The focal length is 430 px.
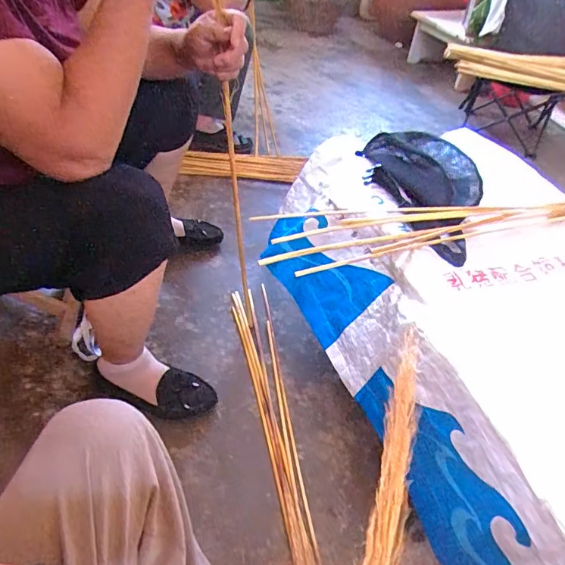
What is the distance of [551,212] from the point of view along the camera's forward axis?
807 mm

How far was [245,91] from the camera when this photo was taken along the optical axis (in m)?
1.48

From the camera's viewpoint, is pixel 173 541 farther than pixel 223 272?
No

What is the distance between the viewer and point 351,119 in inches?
68.14

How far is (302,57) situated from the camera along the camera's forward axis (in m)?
2.01

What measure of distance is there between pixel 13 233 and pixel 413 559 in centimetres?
80.4

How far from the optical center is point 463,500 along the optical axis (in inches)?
22.46

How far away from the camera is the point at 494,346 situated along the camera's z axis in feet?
2.02

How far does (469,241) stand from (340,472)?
460 mm

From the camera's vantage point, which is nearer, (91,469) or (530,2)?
(91,469)

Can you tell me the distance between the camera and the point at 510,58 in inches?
54.78

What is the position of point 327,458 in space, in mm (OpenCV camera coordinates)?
(82, 320, 789)

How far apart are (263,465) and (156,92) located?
26.31 inches

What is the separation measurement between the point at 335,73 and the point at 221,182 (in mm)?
947

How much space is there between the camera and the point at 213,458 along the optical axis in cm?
78.0

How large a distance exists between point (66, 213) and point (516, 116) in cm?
149.5

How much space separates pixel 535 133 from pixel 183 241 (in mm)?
1265

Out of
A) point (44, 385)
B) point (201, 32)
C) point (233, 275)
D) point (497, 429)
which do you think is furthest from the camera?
point (233, 275)

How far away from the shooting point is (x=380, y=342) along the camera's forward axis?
69.8 centimetres

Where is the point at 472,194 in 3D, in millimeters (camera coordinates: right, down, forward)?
(343, -160, 785)

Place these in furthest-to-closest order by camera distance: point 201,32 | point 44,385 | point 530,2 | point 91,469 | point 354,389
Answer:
point 530,2 > point 44,385 > point 354,389 > point 201,32 > point 91,469

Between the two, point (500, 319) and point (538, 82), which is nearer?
point (500, 319)

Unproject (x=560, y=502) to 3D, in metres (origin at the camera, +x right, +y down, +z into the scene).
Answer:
(0.301, 0.238, 0.470)
